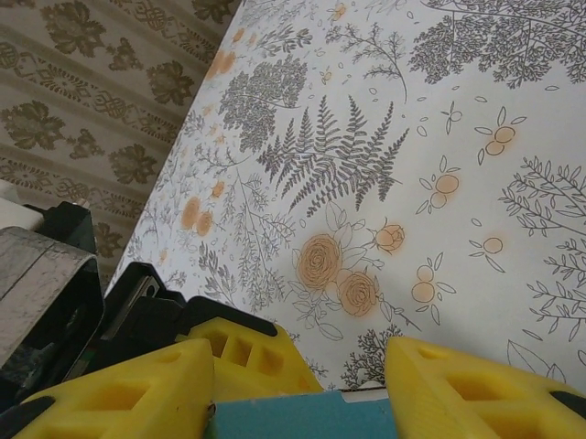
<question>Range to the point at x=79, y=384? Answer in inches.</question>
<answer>2.7 inches</answer>
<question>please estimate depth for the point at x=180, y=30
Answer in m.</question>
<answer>0.534 metres</answer>
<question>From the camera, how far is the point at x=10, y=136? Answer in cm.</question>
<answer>47.2 centimetres</answer>
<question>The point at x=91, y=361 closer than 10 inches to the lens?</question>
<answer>Yes</answer>
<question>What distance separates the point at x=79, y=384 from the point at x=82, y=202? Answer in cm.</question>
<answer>55.9 centimetres</answer>
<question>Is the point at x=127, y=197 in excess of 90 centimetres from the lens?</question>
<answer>No</answer>
